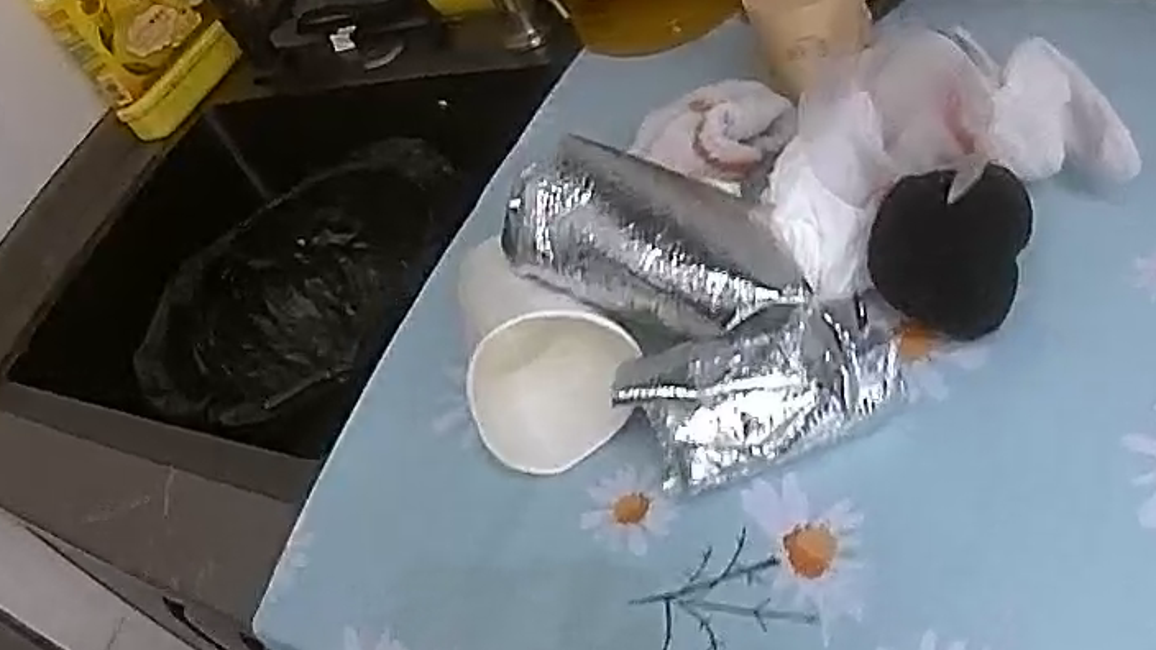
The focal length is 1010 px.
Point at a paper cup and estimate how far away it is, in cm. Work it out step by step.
Location: (544, 411)
Endpoints: (477, 429), (632, 340)
Apparent size = √((632 − 477)² + (429 − 340)²) = 179 px
Actual size ≈ 6.9 cm
Distance from the camera = focal length × actual size ÷ apparent size = 1010 × 6.9 ÷ 179 = 38.9 cm
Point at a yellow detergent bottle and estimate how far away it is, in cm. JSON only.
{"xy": [133, 4], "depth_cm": 69.3}
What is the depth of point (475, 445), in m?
0.434
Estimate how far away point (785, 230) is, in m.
0.387
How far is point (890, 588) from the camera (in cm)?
33.9
